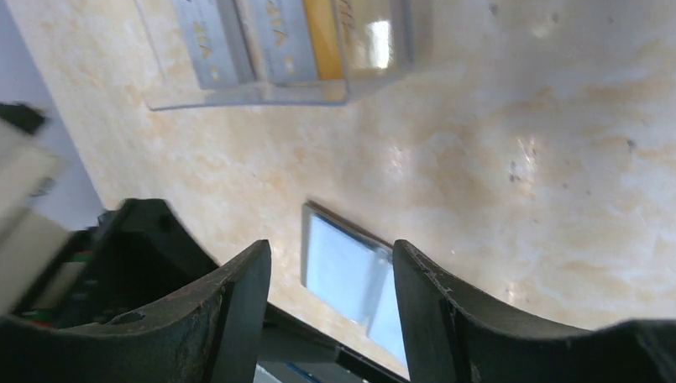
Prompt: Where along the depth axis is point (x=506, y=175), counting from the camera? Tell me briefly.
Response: Seen from the camera, point (x=506, y=175) lies at a depth of 193 mm.

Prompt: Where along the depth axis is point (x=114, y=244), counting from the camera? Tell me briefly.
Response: Seen from the camera, point (x=114, y=244) lies at a depth of 141 mm.

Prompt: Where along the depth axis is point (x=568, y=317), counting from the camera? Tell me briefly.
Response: Seen from the camera, point (x=568, y=317) lies at a depth of 206 mm.

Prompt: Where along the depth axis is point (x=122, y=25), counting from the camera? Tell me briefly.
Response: Seen from the camera, point (x=122, y=25) lies at a depth of 376 mm.

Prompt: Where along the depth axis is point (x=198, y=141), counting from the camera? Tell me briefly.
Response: Seen from the camera, point (x=198, y=141) lies at a depth of 379 mm.

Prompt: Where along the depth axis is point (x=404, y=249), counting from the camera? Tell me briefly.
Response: Seen from the camera, point (x=404, y=249) lies at a depth of 131 mm.

